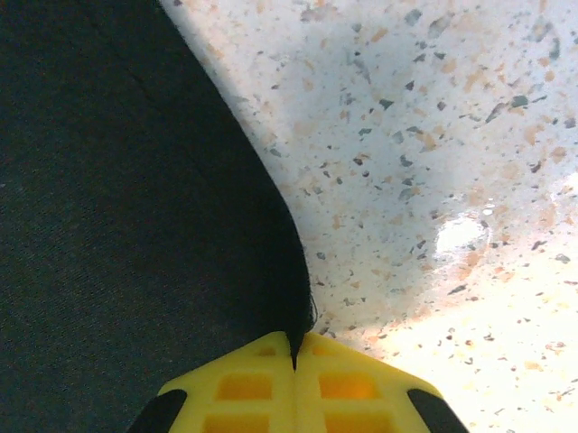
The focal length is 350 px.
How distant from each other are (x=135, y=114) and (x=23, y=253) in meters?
0.057

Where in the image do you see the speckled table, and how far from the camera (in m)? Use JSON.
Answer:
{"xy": [433, 135], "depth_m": 0.076}

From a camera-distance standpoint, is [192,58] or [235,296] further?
[235,296]

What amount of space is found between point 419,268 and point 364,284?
0.047 ft

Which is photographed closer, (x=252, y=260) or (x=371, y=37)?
(x=371, y=37)

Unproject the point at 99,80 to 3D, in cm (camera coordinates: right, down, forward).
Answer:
(-4.4, -3.2, 8.0)

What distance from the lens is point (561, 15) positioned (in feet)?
0.214

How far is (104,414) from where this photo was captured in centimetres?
12.3

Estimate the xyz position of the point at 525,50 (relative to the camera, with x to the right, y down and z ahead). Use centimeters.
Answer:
(4.6, -3.3, 6.8)

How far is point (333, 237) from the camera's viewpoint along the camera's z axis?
0.089m

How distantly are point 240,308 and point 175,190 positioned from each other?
3.7 cm

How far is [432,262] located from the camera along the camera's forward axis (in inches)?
3.46

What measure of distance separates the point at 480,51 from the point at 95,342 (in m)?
0.130

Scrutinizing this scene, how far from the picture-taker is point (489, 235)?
83 mm

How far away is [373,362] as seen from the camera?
73 millimetres

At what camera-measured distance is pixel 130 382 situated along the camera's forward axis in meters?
0.115

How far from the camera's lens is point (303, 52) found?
0.073 m
